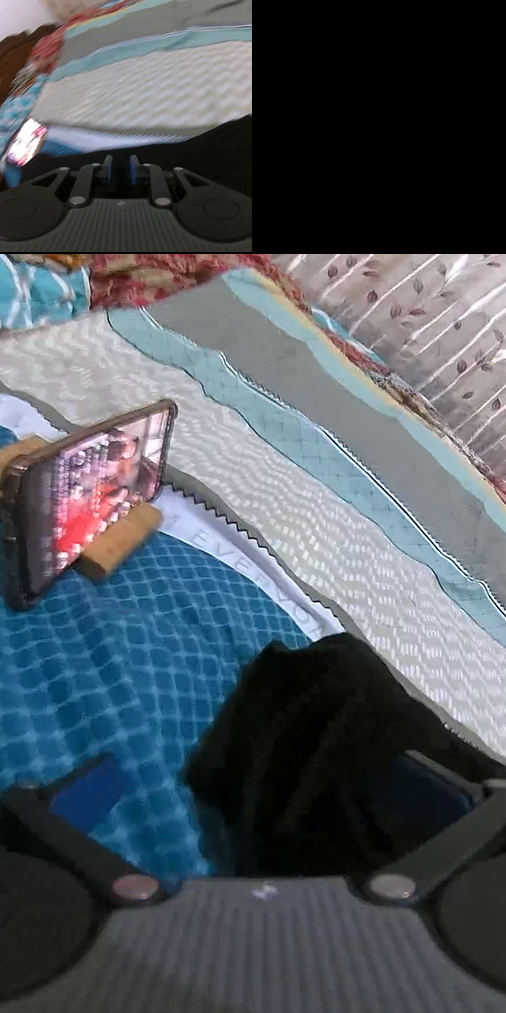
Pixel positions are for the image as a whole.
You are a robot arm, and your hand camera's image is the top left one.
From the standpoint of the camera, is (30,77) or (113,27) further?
(30,77)

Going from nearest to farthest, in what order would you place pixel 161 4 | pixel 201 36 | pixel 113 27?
pixel 201 36, pixel 161 4, pixel 113 27

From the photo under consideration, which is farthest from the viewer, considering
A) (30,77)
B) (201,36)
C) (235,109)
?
(30,77)

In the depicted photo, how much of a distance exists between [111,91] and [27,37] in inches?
44.00

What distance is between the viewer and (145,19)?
0.40 m

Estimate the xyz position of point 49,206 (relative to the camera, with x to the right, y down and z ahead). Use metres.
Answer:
(-0.031, 0.034, 0.047)

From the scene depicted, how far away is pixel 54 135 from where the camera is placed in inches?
11.44

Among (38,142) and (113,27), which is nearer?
(38,142)

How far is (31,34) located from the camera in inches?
32.30

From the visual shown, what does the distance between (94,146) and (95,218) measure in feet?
0.58

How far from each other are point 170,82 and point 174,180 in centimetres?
19.0

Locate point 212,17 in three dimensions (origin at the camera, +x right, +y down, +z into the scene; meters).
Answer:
(0.253, -0.307, 0.269)

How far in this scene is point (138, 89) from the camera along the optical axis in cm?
25.3

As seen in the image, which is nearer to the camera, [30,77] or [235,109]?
[235,109]

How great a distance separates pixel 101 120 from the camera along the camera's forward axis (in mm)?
244

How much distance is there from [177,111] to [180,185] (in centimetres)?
13.7

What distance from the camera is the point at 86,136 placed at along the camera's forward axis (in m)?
0.24

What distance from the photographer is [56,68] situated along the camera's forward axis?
0.62 metres

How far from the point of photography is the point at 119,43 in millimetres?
426

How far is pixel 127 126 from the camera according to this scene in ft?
0.70

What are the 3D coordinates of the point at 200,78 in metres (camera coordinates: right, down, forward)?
(0.121, -0.076, 0.202)

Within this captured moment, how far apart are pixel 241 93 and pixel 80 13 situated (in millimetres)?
1061

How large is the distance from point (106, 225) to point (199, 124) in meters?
0.16
